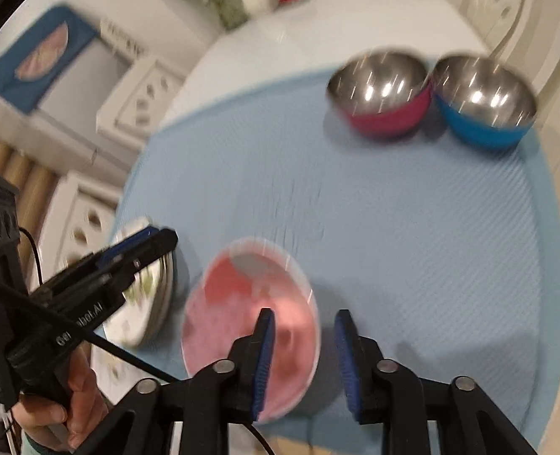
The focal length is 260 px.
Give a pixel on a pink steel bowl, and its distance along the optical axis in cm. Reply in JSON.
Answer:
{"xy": [382, 92], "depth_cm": 25.1}

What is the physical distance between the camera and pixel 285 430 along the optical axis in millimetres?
187

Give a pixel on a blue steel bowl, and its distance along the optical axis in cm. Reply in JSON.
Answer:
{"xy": [483, 96], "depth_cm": 18.5}

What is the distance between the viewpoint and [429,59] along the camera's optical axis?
0.258 meters

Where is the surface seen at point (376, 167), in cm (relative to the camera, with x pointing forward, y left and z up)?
(24.2, -9.5, 6.2)

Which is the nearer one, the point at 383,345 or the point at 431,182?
the point at 383,345

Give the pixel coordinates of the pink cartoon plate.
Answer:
[235, 310]

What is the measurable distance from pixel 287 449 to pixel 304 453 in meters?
0.018

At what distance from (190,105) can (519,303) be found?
2.243 feet

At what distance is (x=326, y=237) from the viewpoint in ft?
0.793

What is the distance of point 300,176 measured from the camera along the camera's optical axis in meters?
0.287

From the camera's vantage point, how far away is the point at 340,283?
217mm

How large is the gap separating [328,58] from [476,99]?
0.269 metres

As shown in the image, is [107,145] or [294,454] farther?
[107,145]

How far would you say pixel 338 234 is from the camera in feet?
0.775

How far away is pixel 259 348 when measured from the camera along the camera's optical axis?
0.087 m

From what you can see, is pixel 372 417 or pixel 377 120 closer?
pixel 372 417

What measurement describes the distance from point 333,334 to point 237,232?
0.160 metres

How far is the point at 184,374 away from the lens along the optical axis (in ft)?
0.855

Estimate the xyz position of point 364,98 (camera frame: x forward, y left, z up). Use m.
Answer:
(0.261, -0.093, 0.150)
